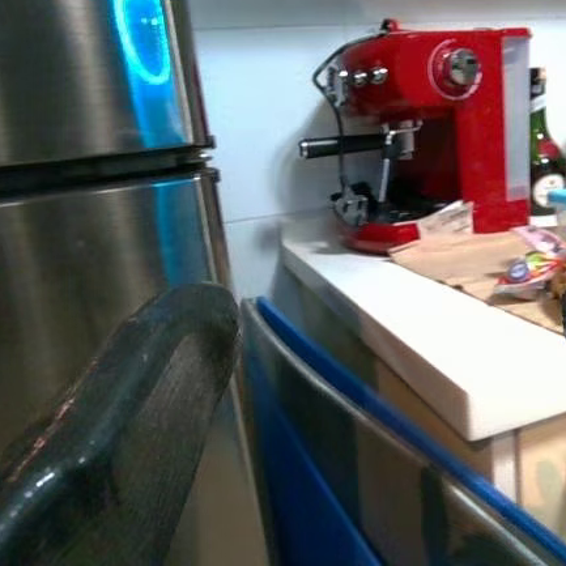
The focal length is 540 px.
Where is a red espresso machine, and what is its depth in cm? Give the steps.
Position in the image: (443, 92)
Edge pixels: (413, 238), (415, 32)
Size in pixels = √((415 - 413)² + (238 - 32)²) = 206 px
Actual size ≈ 24.5 cm
Depth = focal length · actual size / size in pixels = 540 · 24.5 / 206 = 64.2 cm
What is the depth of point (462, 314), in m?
0.443
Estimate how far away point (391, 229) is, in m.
0.668
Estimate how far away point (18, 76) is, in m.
0.198
